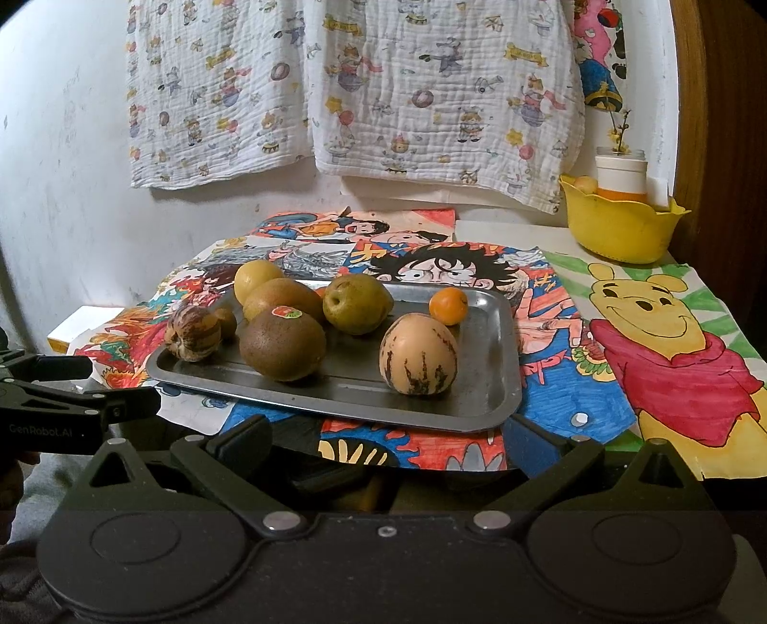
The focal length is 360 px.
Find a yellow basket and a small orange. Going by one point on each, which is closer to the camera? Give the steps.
Yellow basket: at (624, 230), depth ≈ 39.1 cm
Small orange: at (448, 306), depth ≈ 30.7 cm
Comparison: 30.7 < 39.1
Answer: small orange
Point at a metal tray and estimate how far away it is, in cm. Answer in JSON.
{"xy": [484, 399], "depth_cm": 23.4}
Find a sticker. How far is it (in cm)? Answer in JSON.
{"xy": [287, 313], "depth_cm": 24.9}
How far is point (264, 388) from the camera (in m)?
0.256
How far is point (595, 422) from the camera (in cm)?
17.4
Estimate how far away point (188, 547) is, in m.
0.042
